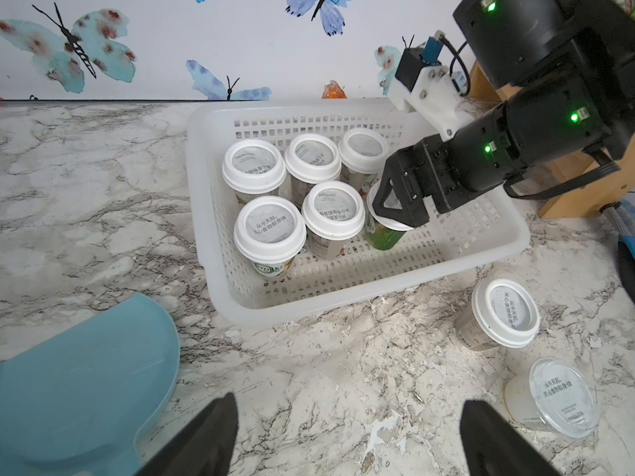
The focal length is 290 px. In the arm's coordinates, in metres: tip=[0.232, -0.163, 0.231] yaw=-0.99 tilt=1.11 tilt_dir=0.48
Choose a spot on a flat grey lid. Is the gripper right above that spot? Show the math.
Flat grey lid: pixel (562, 396)
Where the gripper would land: (298, 454)
Offset right in the picture ≈ 0.259 m
Offset up in the picture ≈ 0.045 m
Picture right, in the arm's axes = (cos(yaw), sin(yaw)) = (cos(-0.99), sin(-0.99)) = (0.549, -0.836)
Picture up, in the arm's axes = (-sin(yaw), cos(yaw)) = (0.836, 0.549)
Move = offset right × picture right + offset up × picture up = 0.259 × (0.549, -0.836) + 0.045 × (0.836, 0.549) = (0.180, -0.192) m
Target = tip + move = (0.232, -0.163) + (0.180, -0.192) = (0.412, -0.355) m
Length of the move = √(0.180² + (-0.192)²) = 0.263 m
Lined up (within 0.02 m)? 0.263 ≥ 0.02, so no
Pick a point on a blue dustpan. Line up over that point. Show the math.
Blue dustpan: pixel (77, 388)
Where the gripper would land: (298, 454)
Offset right in the picture ≈ -0.203 m
Offset up in the picture ≈ 0.044 m
Picture right, in the arm's axes = (cos(yaw), sin(yaw)) = (cos(-0.99), sin(-0.99)) = (0.549, -0.836)
Picture up, in the arm's axes = (-sin(yaw), cos(yaw)) = (0.836, 0.549)
Move = offset right × picture right + offset up × picture up = -0.203 × (0.549, -0.836) + 0.044 × (0.836, 0.549) = (-0.075, 0.194) m
Target = tip + move = (0.232, -0.163) + (-0.075, 0.194) = (0.157, 0.031) m
Length of the move = √((-0.075)² + 0.194²) = 0.208 m
Lined up before moving (within 0.02 m)? 0.208 ≥ 0.02, so no
